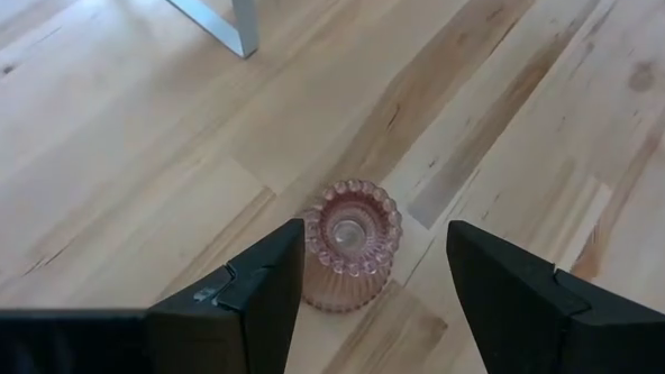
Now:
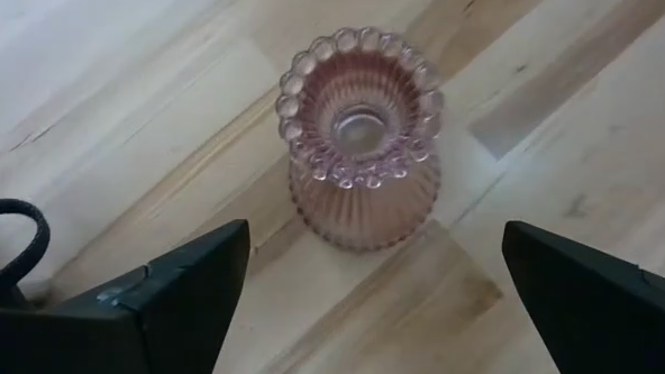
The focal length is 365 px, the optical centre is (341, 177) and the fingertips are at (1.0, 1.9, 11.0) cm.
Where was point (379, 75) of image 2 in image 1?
[360, 202]
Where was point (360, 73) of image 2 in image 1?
[349, 202]
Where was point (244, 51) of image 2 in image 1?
[228, 168]
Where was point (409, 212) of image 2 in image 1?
[379, 280]
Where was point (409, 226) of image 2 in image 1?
[378, 288]
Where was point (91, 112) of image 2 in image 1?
[100, 231]
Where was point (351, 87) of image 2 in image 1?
[344, 210]
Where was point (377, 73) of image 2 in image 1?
[359, 201]
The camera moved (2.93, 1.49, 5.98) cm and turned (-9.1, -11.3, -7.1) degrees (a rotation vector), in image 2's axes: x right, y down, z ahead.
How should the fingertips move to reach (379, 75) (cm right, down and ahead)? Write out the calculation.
Same point in image 1: (360, 202)
Lens distortion: small
Corrected for the turn = (360, 202) rotated by (9.1, 11.3, 7.1) degrees = (434, 151)
Parallax in y = 151 - 75 = 76 px
Pixels from centre = 151 - 177 = -26 px
Depth = (focal length · move down - pixels from centre · move ahead) / parallax = (365 · 1.49 - (-26) · 5.98) / 76 = (543.85 - (-155.48)) / 76 = 699.33 / 76 = 9.2 cm
Right of the camera = (x - centre x) · depth / focal length = (379 - 341) · 9.2 / 365 = 1.0 cm
Down from the camera = (y - centre y) · depth / focal length = (75 - 177) · 9.2 / 365 = -2.6 cm
From the fingertips = (right, down, depth) - fingertips = (1.0, -2.6, 9.2) - (1.0, 1.9, 11.0) = (0.0, -4.5, -1.8) cm
If I closed now, would that point be between the fingertips? no
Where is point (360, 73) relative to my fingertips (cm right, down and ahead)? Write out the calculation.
Same point in image 1: (349, 202)
Lens distortion: small
Corrected for the turn = (349, 202) rotated by (9.1, 11.3, 7.1) degrees = (423, 149)
Parallax in y = 149 - 73 = 76 px
Pixels from centre = 149 - 177 = -28 px
Depth = (focal length · move down - pixels from centre · move ahead) / parallax = (365 · 1.49 - (-28) · 5.98) / 76 = (543.85 - (-167.44)) / 76 = 711.29 / 76 = 9.4 cm
Right of the camera = (x - centre x) · depth / focal length = (360 - 341) · 9.4 / 365 = 0.5 cm
Down from the camera = (y - centre y) · depth / focal length = (73 - 177) · 9.4 / 365 = -2.7 cm
From the fingertips = (right, down, depth) - fingertips = (0.5, -2.7, 9.4) - (1.0, 1.9, 11.0) = (-0.5, -4.6, -1.6) cm
If I closed now, would that point be between the fingertips? no
